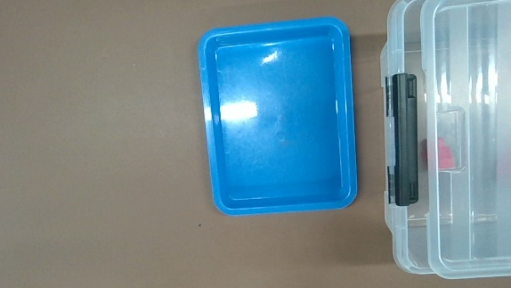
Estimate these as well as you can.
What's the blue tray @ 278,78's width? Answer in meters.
My estimate is 0.263 m.

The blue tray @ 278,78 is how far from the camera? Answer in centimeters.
Looks like 63.0 cm.

